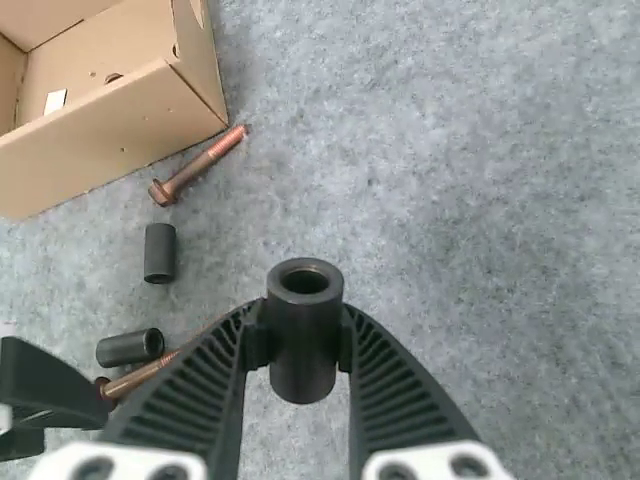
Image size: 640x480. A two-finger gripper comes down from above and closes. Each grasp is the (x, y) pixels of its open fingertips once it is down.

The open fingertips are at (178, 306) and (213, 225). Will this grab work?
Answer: No

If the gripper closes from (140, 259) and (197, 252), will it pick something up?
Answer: Yes

